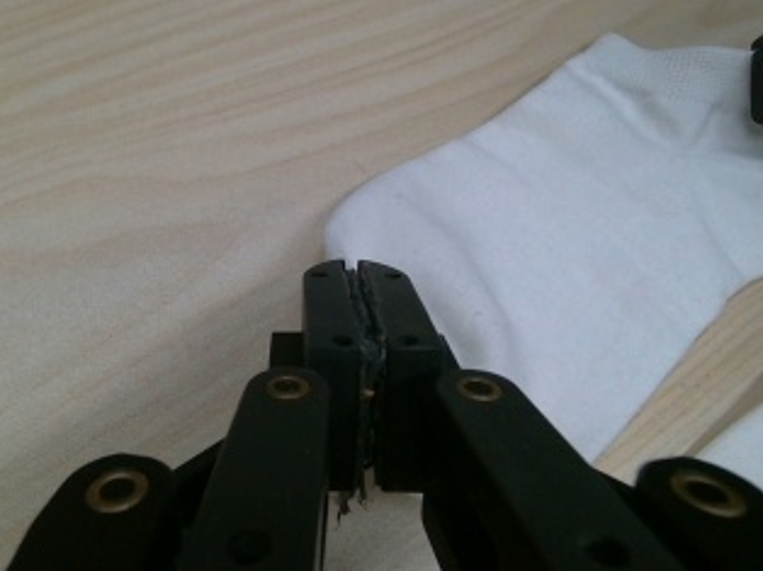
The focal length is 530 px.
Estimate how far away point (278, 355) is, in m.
0.084
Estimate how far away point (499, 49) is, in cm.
17.3
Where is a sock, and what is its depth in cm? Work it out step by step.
Pixel: (579, 227)
Endpoints: (503, 114), (700, 329)
Size in the image = sqrt((700 - 503)^2 + (329 - 114)^2) = 292 px
Real size: about 8.1 cm
Distance = focal length * real size / size in the image = 530 * 8.1 / 292 = 14.7 cm
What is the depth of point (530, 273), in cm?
12.5
